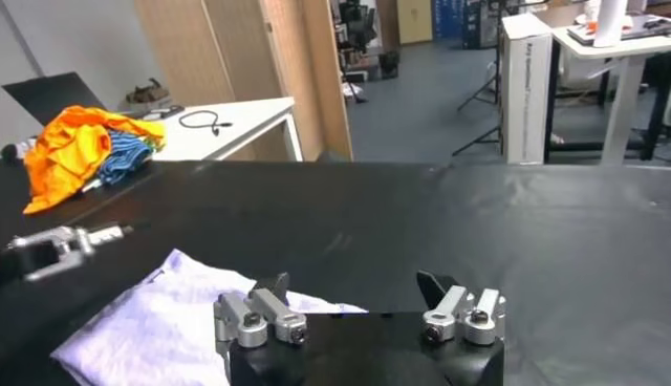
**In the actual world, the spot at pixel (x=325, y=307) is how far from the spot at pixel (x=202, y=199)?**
0.411 m.

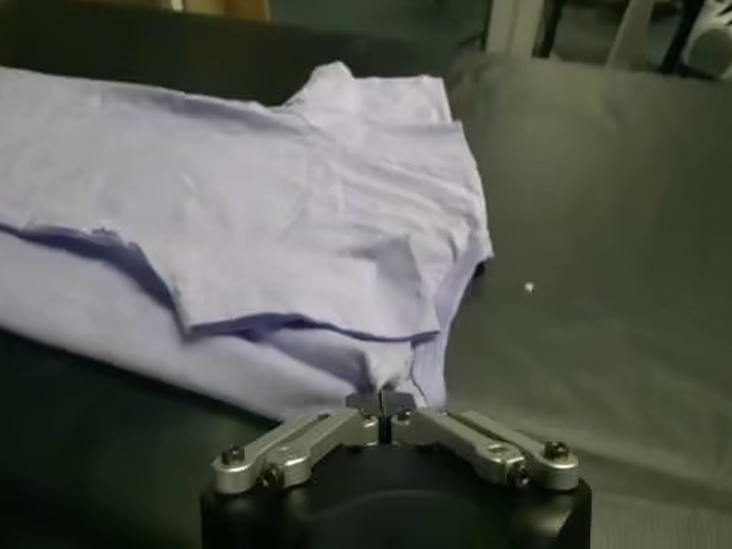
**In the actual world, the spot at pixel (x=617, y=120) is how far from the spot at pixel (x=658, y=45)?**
2.704 m.

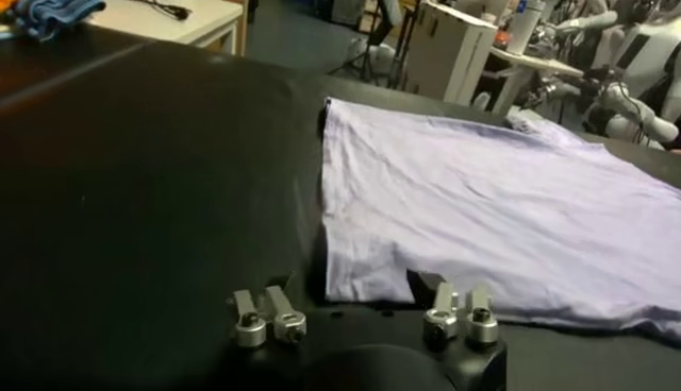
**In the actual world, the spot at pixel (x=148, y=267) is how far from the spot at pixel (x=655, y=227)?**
0.538 m.

